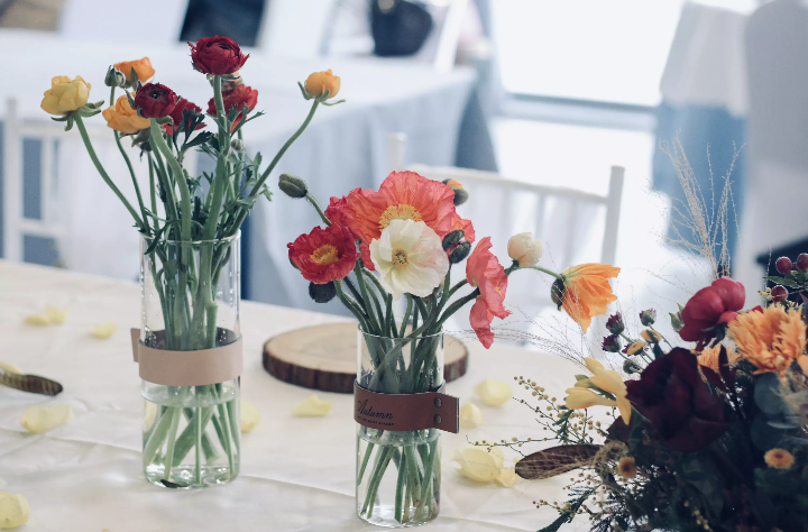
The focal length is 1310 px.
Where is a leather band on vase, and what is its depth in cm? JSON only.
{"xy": [187, 364], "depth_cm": 123.1}
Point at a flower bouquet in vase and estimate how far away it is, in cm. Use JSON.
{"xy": [186, 246], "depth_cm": 120.6}
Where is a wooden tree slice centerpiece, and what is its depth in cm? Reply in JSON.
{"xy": [336, 357], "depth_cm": 159.5}
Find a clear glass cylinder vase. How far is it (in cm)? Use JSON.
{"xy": [190, 327], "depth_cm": 124.1}
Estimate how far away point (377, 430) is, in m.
1.17
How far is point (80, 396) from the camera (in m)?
1.50
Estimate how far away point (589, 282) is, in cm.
110.7
